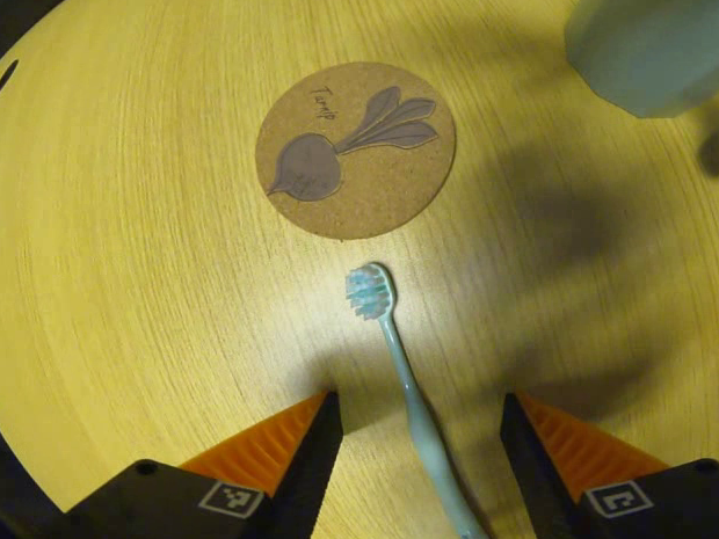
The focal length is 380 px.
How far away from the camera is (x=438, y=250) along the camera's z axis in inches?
5.34

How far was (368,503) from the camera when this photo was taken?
0.143m

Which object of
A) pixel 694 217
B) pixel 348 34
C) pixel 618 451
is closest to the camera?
pixel 618 451

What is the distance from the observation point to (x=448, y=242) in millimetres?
135

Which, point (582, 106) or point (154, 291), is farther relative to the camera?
point (154, 291)

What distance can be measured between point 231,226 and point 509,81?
5.47 inches

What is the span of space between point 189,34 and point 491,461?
0.303 m

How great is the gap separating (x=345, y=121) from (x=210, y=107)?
0.074 m

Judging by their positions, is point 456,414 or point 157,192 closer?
point 456,414

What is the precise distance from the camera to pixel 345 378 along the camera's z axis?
0.469 ft

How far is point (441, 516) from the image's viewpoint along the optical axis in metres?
0.136

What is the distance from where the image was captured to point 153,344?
16.3cm

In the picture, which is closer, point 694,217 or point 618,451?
point 618,451

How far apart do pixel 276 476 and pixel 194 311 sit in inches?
3.78

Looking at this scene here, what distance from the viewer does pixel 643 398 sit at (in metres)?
0.119

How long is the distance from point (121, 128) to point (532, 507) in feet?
0.908

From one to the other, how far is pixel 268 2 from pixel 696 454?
14.65 inches

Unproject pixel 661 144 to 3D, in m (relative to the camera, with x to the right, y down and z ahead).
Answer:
(0.132, -0.064, 0.116)

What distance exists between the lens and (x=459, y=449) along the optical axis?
135 mm

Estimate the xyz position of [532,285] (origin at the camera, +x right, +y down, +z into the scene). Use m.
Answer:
(0.065, 0.007, 0.129)

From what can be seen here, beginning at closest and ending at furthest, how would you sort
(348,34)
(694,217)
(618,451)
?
1. (618,451)
2. (694,217)
3. (348,34)

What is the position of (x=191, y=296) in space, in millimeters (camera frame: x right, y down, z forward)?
(-77, 14, 157)

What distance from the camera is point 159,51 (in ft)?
0.555
